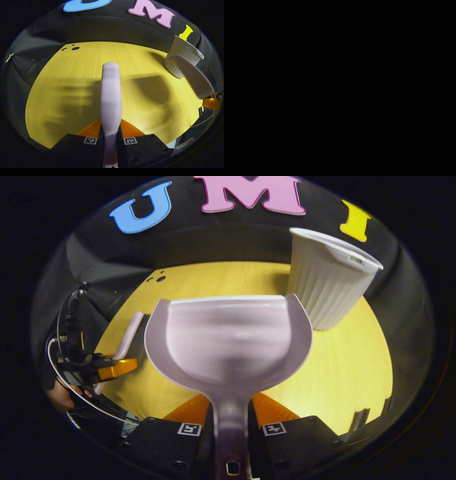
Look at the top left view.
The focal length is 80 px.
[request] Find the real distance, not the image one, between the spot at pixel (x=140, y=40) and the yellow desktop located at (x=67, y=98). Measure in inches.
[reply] 24.6
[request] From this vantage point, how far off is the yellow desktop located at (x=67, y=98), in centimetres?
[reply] 19.7
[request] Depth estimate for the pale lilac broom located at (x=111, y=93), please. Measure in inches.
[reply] 4.6
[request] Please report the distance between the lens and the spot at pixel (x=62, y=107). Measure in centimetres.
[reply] 17.5
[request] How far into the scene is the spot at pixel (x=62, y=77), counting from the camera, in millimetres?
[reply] 241
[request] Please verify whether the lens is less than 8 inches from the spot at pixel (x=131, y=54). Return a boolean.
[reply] False
